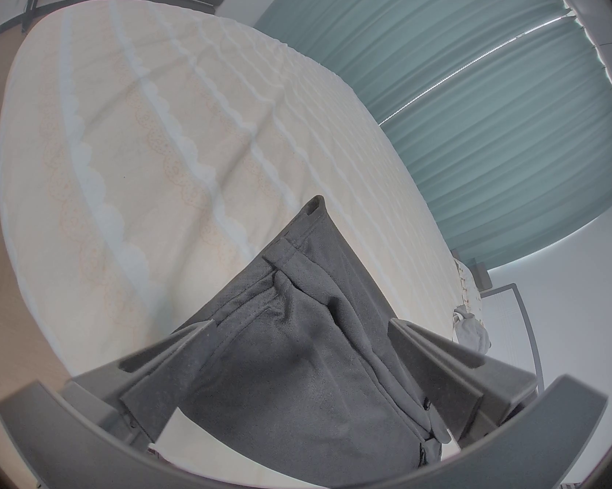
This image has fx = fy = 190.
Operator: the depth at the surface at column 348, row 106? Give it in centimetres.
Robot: 60.0
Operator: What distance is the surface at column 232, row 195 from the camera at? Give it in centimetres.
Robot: 15.1
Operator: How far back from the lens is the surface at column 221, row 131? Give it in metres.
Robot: 0.156
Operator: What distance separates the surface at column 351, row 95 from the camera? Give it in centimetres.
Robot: 81.0
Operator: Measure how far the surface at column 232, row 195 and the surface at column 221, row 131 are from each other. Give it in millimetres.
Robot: 72
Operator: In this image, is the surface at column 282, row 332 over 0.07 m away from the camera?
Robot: yes
